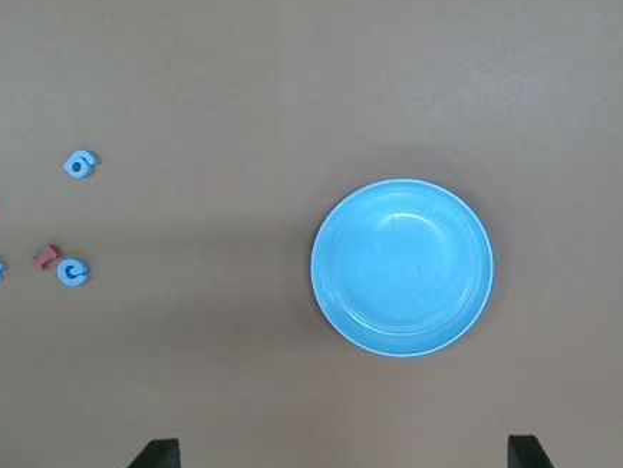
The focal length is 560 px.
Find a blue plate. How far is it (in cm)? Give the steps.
Position in the image: (402, 266)
Edges: (310, 268), (493, 268)
Size in the image = 493 - 310 = 183 px
Actual size ~ 19.9 cm
Distance = focal length * actual size / size in the image = 560 * 19.9 / 183 = 60.9 cm
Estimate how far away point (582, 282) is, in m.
0.63
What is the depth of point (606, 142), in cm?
59.8
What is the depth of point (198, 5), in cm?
58.6
